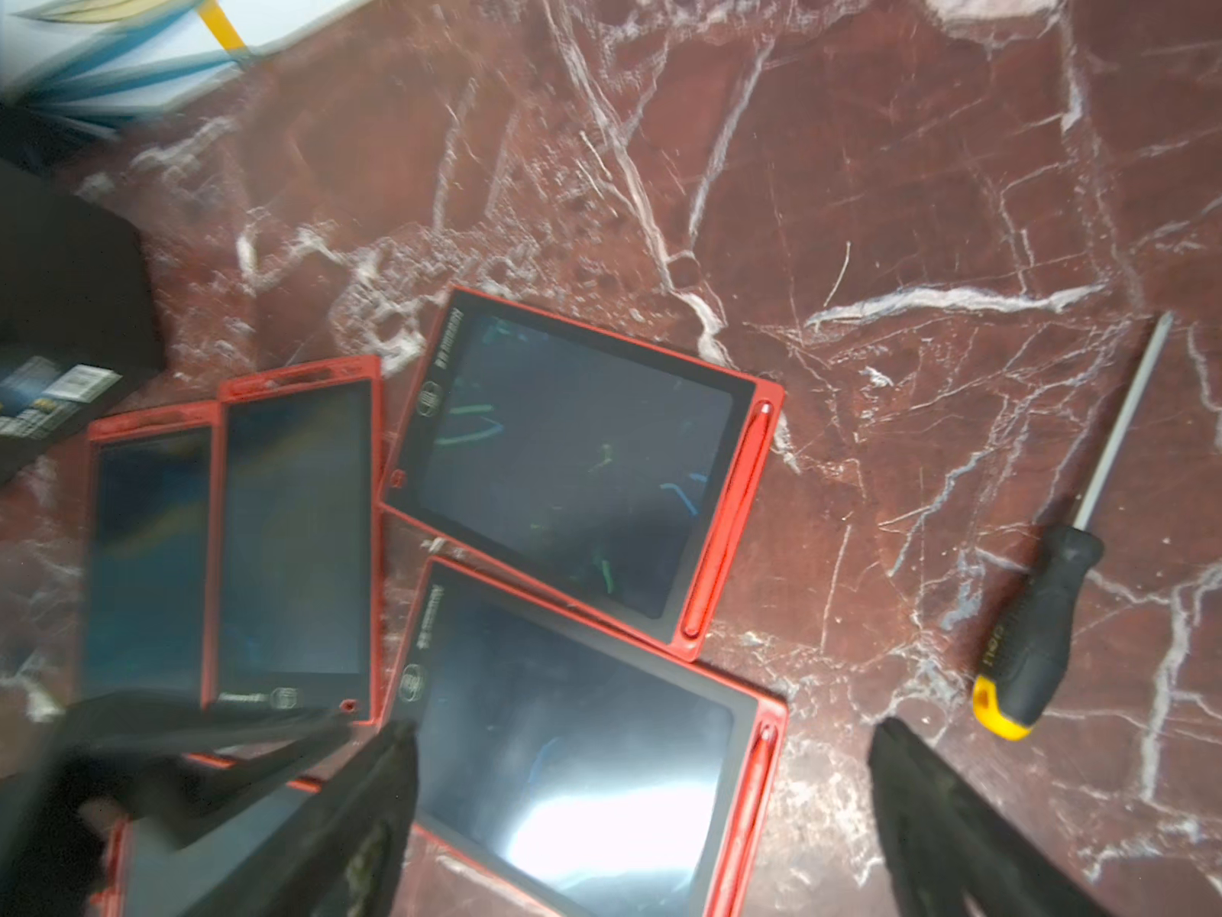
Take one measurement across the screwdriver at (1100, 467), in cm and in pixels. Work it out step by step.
Real size ≈ 18.5 cm
Edge pixels: (995, 732), (1162, 315)
Size in pixels = √((1162 - 995)² + (732 - 315)²) = 449 px
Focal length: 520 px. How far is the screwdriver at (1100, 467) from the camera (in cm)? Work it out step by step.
Depth = focal length · real size / size in pixels = 520 · 18.5 / 449 = 21.4 cm
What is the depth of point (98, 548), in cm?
41.1
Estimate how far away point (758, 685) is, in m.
0.26
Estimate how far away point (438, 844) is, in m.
0.30
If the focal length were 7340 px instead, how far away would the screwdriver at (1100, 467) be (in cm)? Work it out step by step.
Depth = focal length · real size / size in pixels = 7340 · 18.5 / 449 = 302.4 cm
